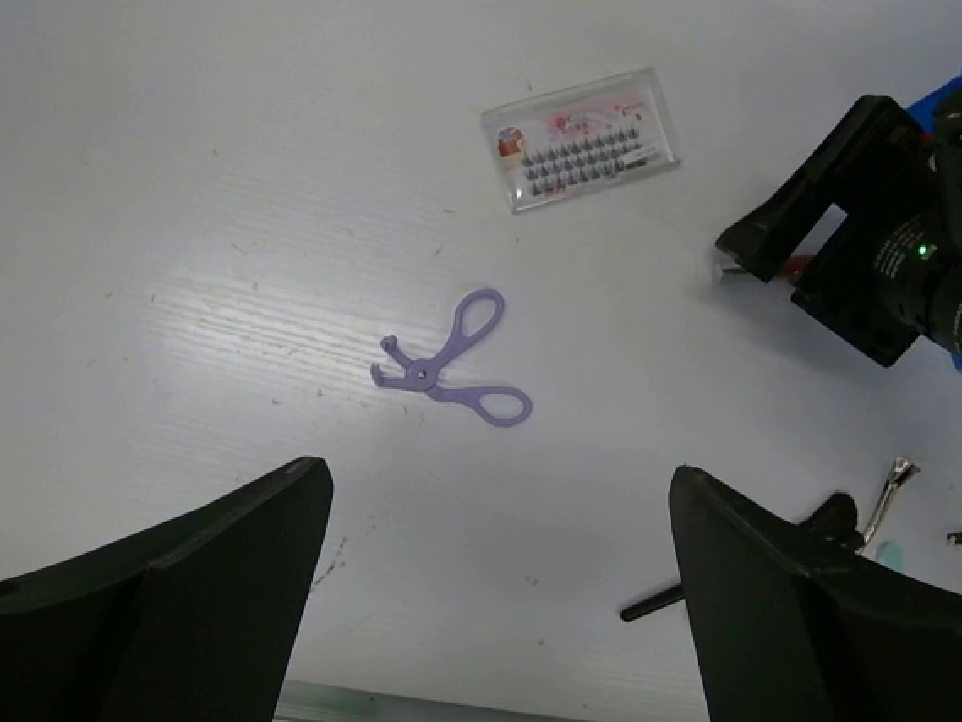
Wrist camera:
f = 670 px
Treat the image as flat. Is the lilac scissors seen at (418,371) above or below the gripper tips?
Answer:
Above.
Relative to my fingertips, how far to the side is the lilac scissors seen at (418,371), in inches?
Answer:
Left by 2.3 inches.
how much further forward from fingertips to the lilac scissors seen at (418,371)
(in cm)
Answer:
Approximately 18.3 centimetres.
